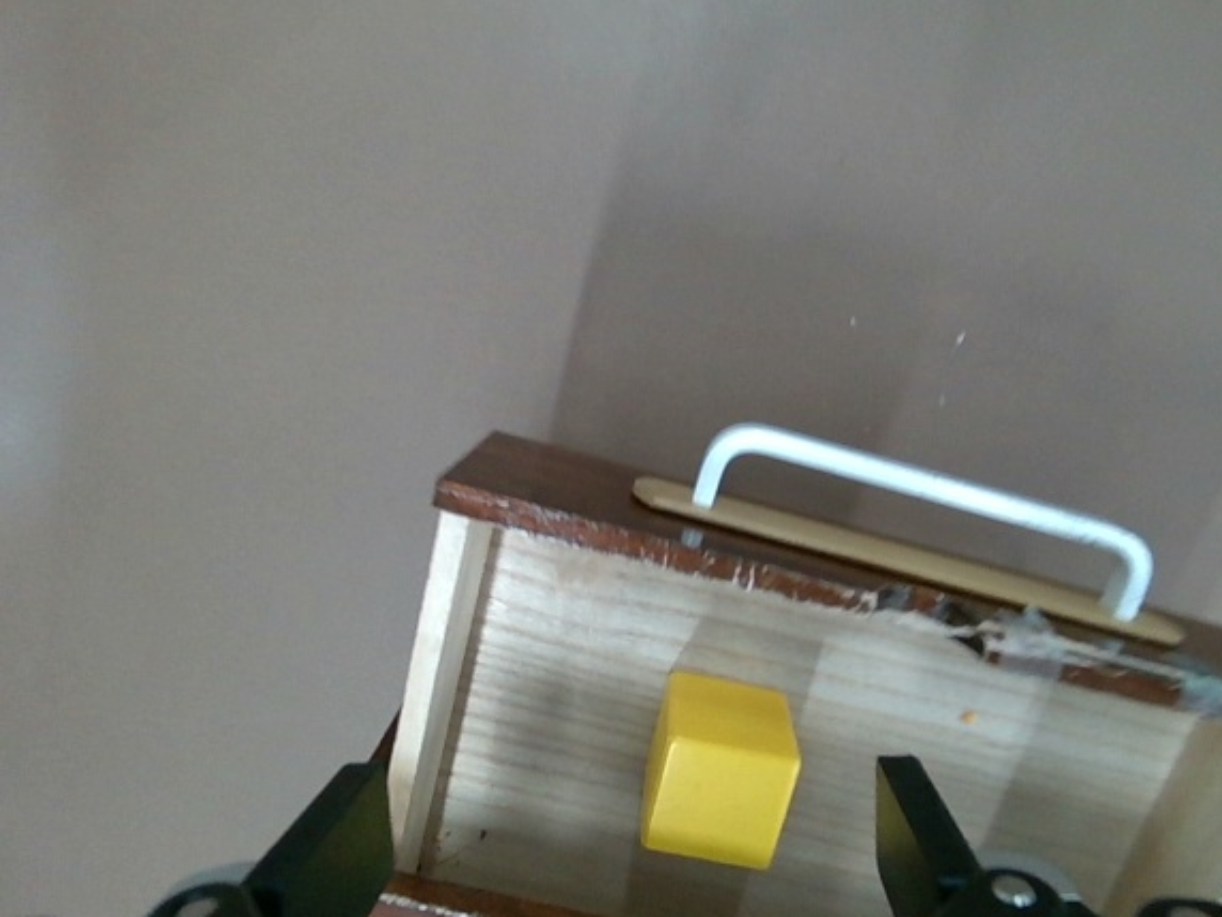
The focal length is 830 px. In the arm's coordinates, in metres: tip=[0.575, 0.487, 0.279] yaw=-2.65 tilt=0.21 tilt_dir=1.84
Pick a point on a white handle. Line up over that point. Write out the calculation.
White handle: pixel (742, 439)
Spot straight below the gripper: (664, 568)
Gap right in the image ≈ 0.025 m
Gap up in the image ≈ 0.030 m
Image right, in the arm's axes = (cos(yaw), sin(yaw)) = (cos(-2.65), sin(-2.65)) = (-0.882, -0.472)
Image up, in the arm's axes = (-sin(yaw), cos(yaw)) = (0.472, -0.882)
Move = gap right × image right + gap up × image up = 0.025 × (-0.882, -0.472) + 0.030 × (0.472, -0.882) = (-0.008, -0.038) m
Goal = tip + move = (0.575, 0.487) + (-0.008, -0.038) = (0.567, 0.449) m
Length of the move = √((-0.008)² + (-0.038)²) = 0.039 m
Lined up before the move (within 0.02 m)? 0.039 ≥ 0.02, so no
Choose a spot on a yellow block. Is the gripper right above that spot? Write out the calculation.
Yellow block: pixel (723, 764)
Spot straight below the gripper: (664, 568)
Gap right in the image ≈ 0.018 m
Gap up in the image ≈ -0.083 m
Image right, in the arm's axes = (cos(yaw), sin(yaw)) = (cos(-2.65), sin(-2.65)) = (-0.882, -0.472)
Image up, in the arm's axes = (-sin(yaw), cos(yaw)) = (0.472, -0.882)
Move = gap right × image right + gap up × image up = 0.018 × (-0.882, -0.472) + (-0.083) × (0.472, -0.882) = (-0.055, 0.065) m
Goal = tip + move = (0.575, 0.487) + (-0.055, 0.065) = (0.520, 0.552) m
Length of the move = √((-0.055)² + 0.065²) = 0.085 m
Lined up (within 0.02 m)? 0.085 ≥ 0.02, so no
